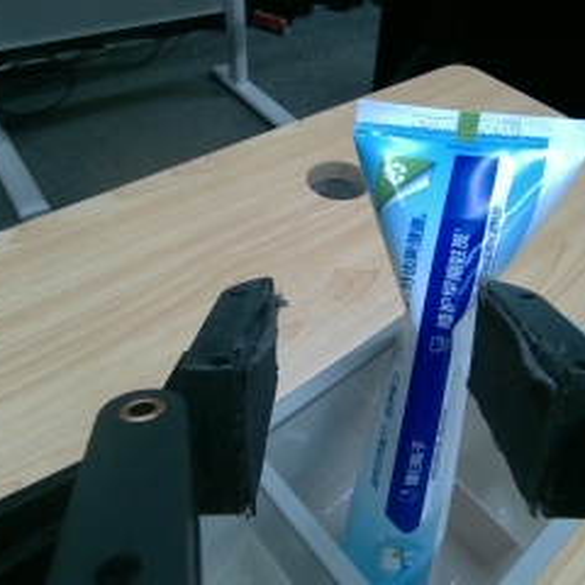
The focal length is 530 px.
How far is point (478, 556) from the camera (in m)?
0.223
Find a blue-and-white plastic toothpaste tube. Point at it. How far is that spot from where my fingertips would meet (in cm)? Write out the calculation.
Where the fingertips would meet: pixel (369, 328), depth ≈ 11.4 cm
Blue-and-white plastic toothpaste tube: pixel (469, 171), depth ≈ 12.9 cm
Forward = object depth - fingertip depth = 12.9 - 11.4 = 1.5 cm
Right of the fingertips ≈ 2.6 cm
Down from the fingertips ≈ -3.7 cm
Straight-line distance = sqrt(forward^2 + right^2 + down^2) = sqrt(1.5^2 + 2.6^2 + (-3.7)^2) = 4.8 cm
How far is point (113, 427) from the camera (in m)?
0.064
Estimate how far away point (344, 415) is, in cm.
17.4
